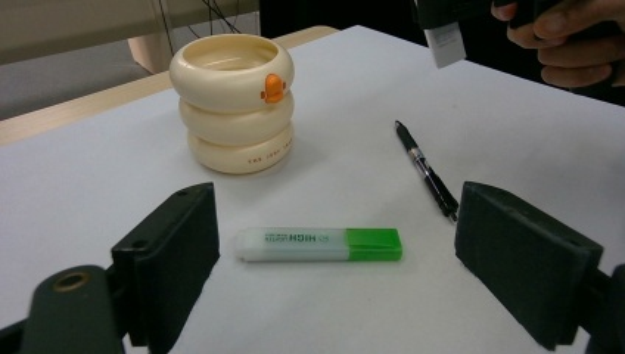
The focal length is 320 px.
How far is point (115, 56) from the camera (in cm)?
210.6
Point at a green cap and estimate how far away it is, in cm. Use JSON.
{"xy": [373, 244], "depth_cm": 23.1}
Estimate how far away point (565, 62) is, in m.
0.216
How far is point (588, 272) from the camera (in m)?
0.063
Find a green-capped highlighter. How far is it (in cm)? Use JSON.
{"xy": [266, 244], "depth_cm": 22.7}
